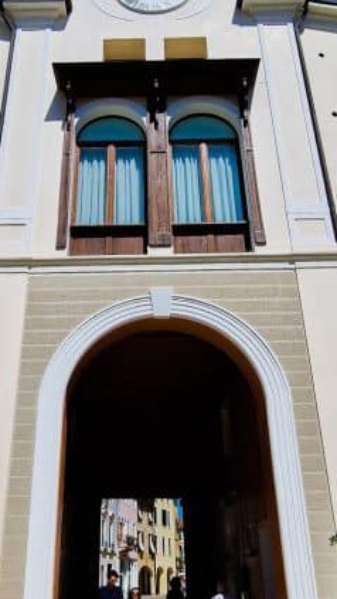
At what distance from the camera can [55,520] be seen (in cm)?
763

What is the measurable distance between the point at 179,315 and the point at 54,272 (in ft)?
7.96

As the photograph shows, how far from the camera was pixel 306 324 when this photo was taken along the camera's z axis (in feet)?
30.1

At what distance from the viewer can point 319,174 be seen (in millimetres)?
10745

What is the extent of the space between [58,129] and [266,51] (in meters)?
5.22

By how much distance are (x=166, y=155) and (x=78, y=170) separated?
185 centimetres

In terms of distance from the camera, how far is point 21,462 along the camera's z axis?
25.9 feet

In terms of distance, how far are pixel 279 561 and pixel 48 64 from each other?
11078mm

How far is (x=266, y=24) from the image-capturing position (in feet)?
42.3

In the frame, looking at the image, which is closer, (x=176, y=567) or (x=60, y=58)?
(x=60, y=58)

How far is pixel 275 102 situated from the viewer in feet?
37.9

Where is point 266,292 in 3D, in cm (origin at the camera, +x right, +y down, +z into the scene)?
(174, -12, 948)

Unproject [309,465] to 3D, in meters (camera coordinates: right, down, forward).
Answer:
(2.16, 2.57, 8.09)

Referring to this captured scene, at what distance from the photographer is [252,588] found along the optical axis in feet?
34.4

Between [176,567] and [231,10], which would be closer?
[231,10]

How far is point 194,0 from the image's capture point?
13359mm

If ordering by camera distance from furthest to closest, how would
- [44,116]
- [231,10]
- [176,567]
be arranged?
[176,567]
[231,10]
[44,116]

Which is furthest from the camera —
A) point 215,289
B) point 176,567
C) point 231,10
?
point 176,567

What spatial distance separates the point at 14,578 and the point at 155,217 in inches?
260

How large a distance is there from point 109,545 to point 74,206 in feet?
129

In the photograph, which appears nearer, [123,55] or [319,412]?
[319,412]

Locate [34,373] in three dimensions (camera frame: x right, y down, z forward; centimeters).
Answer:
(-226, 124, 858)

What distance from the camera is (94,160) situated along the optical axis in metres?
11.1
